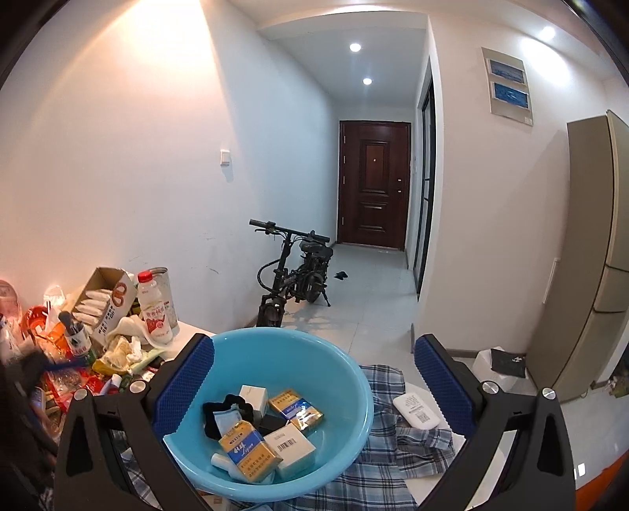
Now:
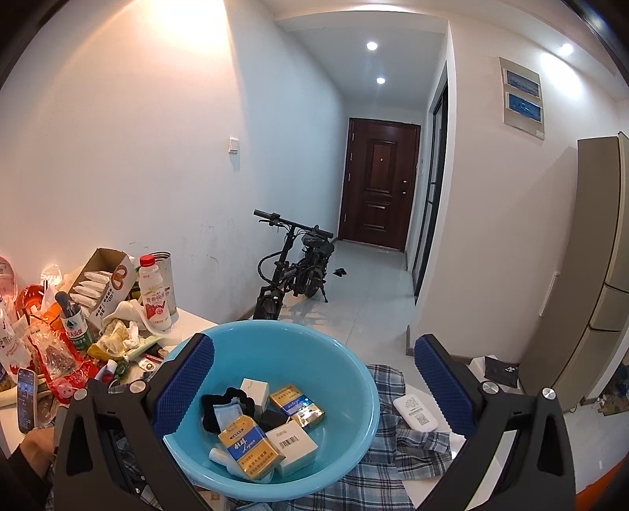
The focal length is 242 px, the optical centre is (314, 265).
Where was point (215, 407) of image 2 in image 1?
[215, 414]
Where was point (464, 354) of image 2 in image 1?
[470, 348]
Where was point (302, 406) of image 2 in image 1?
[301, 409]
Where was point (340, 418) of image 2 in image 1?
[338, 420]
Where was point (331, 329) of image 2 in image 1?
[336, 333]
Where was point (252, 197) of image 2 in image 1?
[247, 206]
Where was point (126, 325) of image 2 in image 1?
[128, 340]
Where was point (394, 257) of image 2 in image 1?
[394, 257]
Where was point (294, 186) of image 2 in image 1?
[289, 193]
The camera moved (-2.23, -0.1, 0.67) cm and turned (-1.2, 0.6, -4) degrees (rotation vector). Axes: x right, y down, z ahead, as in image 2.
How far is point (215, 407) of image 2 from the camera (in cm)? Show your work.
Same point in image 1: (215, 414)
Lens distortion: too large to triangulate
Depth ≈ 28.7 cm
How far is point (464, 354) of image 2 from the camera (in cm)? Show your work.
Same point in image 1: (470, 348)
Lens distortion: too large to triangulate
Depth ≈ 137.1 cm
